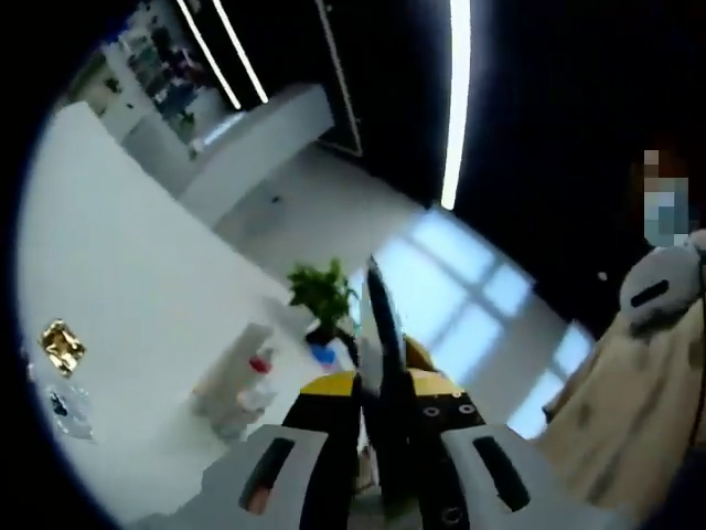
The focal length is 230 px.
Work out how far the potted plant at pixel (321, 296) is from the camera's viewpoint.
1.04 meters
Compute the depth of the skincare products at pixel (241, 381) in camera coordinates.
0.27 meters
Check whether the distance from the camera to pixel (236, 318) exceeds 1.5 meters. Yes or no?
No
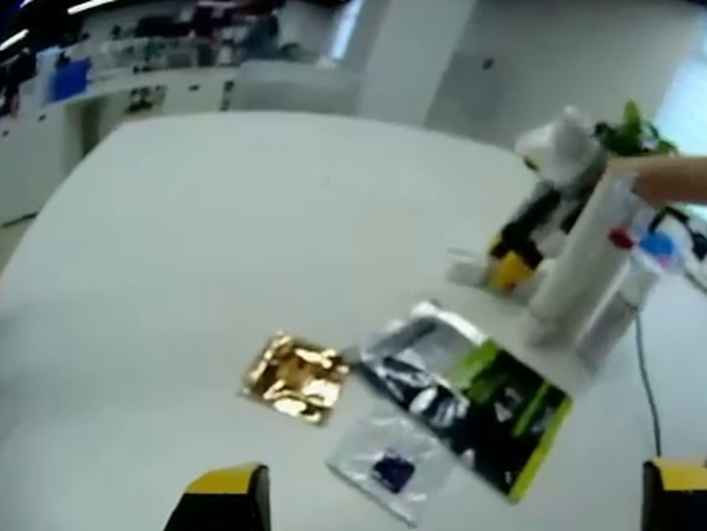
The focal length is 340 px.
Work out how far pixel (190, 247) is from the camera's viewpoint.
0.33 meters
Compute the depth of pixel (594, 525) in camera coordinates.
0.14 meters
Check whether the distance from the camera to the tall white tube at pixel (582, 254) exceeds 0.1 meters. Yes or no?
Yes
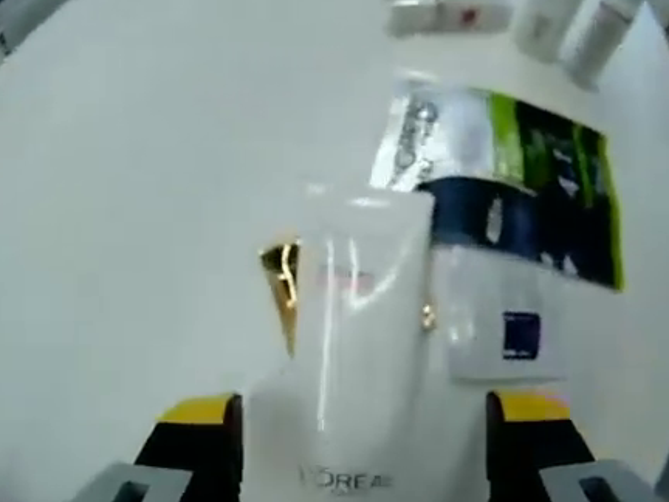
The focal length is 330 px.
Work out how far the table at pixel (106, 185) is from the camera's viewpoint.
0.17 meters
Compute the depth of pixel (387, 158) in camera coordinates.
0.17 meters
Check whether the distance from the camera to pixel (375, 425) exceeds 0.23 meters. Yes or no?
No
